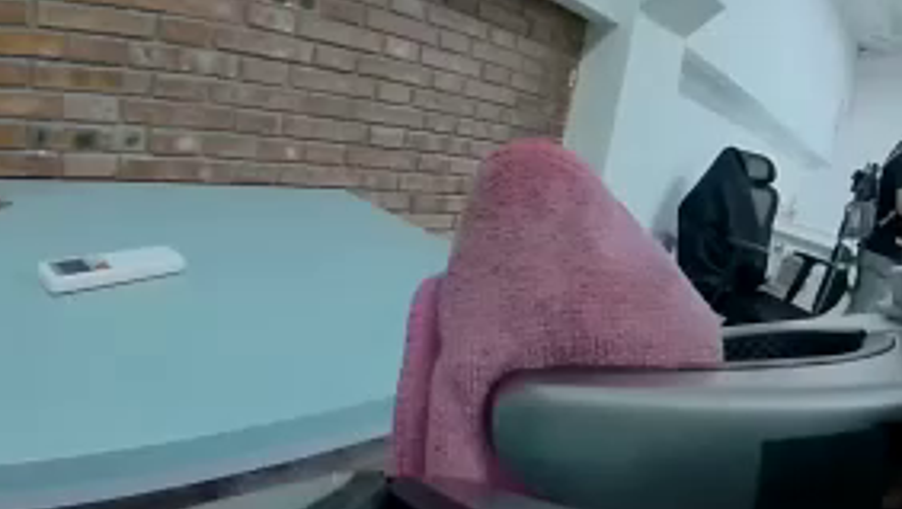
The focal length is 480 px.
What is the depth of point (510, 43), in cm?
136.2
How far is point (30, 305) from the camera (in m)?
0.398
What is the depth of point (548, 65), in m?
1.481
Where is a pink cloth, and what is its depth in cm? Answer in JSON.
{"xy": [551, 280], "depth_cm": 11.0}
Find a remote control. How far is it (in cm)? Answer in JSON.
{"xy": [84, 273], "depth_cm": 44.8}
